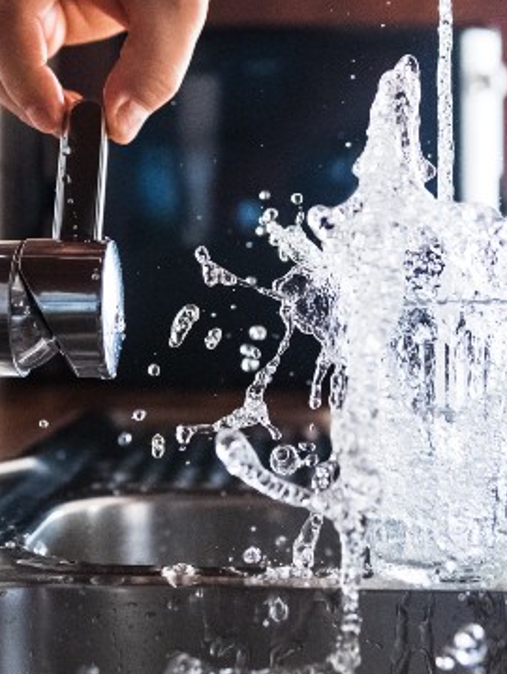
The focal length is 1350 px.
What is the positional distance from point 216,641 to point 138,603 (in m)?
0.04

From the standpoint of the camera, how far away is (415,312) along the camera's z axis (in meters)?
0.63

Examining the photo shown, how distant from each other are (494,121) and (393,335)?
20.9 inches

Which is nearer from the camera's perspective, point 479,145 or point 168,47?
point 168,47

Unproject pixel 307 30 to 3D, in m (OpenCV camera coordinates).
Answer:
(0.04, -0.25, 1.10)

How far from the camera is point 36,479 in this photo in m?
0.86

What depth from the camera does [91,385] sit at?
1.08 meters

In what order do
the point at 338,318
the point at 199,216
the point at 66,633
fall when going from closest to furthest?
the point at 66,633, the point at 338,318, the point at 199,216

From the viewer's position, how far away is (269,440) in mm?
1012

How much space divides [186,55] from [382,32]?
38 centimetres

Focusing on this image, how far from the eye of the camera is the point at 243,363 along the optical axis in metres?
1.08

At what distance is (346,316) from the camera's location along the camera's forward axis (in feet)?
2.17

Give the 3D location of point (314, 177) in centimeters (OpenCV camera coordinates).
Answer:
(5, -13, 108)

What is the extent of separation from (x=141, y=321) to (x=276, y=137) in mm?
190

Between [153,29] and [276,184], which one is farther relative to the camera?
[276,184]

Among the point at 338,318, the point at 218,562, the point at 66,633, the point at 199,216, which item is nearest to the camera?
the point at 66,633

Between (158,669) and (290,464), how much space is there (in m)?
0.41

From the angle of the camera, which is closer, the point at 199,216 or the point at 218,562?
the point at 218,562

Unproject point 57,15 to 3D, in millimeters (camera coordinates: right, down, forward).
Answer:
(-109, -179, 738)

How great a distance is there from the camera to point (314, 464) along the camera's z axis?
3.22ft

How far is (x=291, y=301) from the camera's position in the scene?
105 centimetres

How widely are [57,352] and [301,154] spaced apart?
54 cm

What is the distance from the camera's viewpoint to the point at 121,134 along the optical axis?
0.69m
